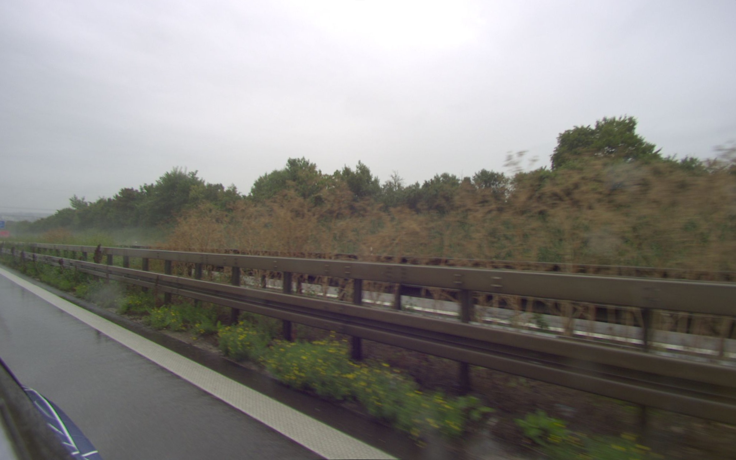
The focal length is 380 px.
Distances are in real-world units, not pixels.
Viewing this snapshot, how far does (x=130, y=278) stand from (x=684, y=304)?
9.12 m

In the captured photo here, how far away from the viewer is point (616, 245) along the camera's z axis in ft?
12.8

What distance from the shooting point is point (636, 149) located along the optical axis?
27.9 meters

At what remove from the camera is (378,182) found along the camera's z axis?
4639 cm

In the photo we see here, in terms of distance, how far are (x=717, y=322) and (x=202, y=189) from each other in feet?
257

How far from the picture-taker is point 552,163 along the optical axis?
33.1 meters

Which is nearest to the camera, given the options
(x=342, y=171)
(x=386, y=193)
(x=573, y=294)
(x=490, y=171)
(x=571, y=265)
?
(x=573, y=294)

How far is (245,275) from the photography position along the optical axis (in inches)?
373

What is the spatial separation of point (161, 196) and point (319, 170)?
4110 centimetres

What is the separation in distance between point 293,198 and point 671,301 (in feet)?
151

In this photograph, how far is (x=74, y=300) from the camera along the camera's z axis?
9.43 meters

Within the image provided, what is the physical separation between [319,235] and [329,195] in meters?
5.14

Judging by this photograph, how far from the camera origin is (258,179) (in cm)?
6266

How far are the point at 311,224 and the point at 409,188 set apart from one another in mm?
14396

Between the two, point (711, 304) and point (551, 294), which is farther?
point (551, 294)

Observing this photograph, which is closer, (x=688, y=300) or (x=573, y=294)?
(x=688, y=300)

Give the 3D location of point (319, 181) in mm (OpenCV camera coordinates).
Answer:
(-5546, -5954, 49741)

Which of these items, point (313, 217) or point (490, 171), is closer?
point (490, 171)

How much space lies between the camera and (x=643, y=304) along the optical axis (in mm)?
2530

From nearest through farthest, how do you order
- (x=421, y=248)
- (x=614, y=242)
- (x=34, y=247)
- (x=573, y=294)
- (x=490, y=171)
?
(x=573, y=294) → (x=614, y=242) → (x=421, y=248) → (x=34, y=247) → (x=490, y=171)

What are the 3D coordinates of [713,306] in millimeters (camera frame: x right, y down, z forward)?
(2009, 435, 2189)

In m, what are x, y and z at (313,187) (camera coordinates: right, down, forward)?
(-6.65, -5.45, 51.77)

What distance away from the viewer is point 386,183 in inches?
1595
